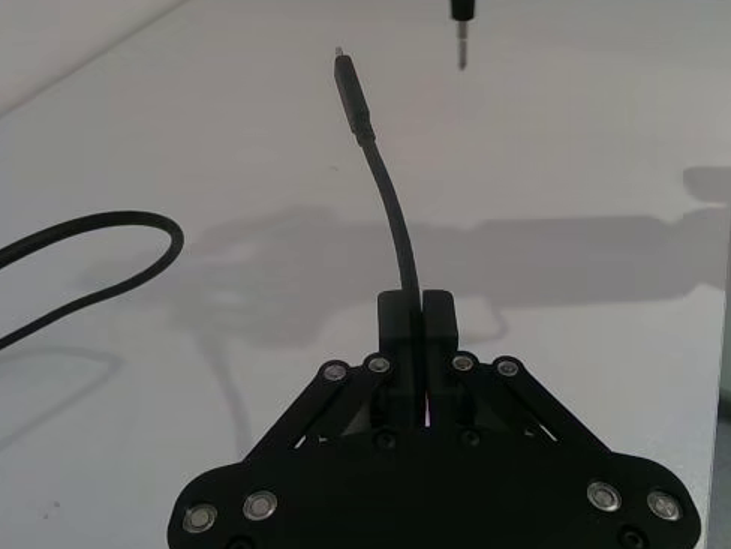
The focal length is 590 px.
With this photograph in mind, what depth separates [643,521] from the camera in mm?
96

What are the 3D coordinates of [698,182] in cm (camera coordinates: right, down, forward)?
(20.4, -5.6, 34.7)

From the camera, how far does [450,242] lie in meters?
0.33

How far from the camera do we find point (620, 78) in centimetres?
43.7

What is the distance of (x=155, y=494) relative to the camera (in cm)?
24.9

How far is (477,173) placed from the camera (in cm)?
37.1

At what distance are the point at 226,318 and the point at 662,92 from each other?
349 millimetres

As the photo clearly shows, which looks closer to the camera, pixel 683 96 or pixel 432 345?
pixel 432 345

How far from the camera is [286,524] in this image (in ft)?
0.33

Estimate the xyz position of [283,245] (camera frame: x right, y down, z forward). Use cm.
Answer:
(-4.7, -1.7, 34.3)

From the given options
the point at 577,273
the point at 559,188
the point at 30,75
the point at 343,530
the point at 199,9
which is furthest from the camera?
the point at 199,9

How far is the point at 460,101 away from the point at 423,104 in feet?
0.09

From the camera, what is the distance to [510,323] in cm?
29.0

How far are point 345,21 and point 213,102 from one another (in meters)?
0.17

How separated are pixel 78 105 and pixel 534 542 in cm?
48.7

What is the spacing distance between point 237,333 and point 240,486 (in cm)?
20.1

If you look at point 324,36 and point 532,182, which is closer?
point 532,182

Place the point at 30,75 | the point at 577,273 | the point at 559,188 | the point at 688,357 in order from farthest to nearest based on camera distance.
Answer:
the point at 30,75, the point at 559,188, the point at 577,273, the point at 688,357

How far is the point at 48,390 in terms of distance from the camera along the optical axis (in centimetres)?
28.7

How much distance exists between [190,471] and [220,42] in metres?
0.41

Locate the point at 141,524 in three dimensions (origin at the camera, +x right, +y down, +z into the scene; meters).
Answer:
(-0.088, 0.098, 0.241)

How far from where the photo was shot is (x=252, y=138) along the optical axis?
41.9 cm

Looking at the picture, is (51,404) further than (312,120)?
No
